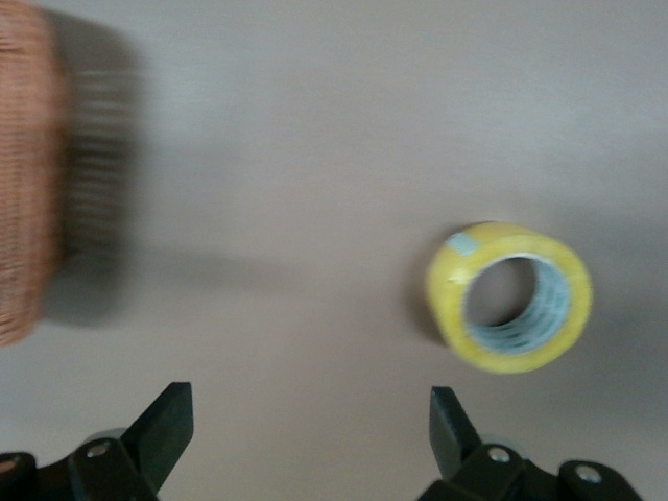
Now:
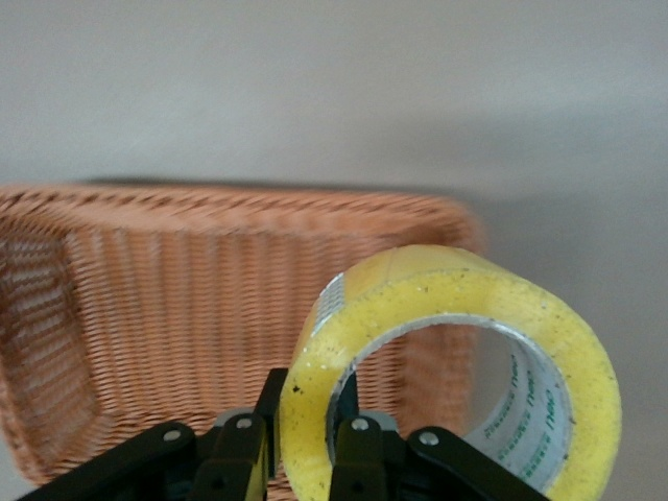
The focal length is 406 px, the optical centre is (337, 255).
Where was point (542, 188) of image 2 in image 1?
[201, 46]
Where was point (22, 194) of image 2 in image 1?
out of view
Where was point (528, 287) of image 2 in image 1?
moved
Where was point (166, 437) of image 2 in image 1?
on the gripper
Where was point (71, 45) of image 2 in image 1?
out of view
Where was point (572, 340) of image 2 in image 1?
moved
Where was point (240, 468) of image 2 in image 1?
on the gripper
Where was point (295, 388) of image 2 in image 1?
moved
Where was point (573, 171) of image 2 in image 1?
[233, 34]
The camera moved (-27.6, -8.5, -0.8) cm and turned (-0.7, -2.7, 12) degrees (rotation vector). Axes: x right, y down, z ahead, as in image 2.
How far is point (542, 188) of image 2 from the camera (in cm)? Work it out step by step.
Same point in image 1: (201, 46)
Lens distortion: small
Without the rotation = (201, 46) rotated by (0.7, 2.7, -12) degrees = (181, 74)
Shift in x = 181 - 542 = -361 px
Pixels from centre = 181 - 337 = -156 px
Depth = (focal length × move right - pixels from centre × move ahead) / shift = (406 × (-27.6) - (-156) × (-0.8)) / (-361) = (-11205.6 - 124.8) / (-361) = -11330.4 / (-361) = 31.4 cm
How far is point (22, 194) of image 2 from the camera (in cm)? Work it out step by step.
Same point in image 1: out of view, so can't triangulate
Depth ≈ 25.7 cm
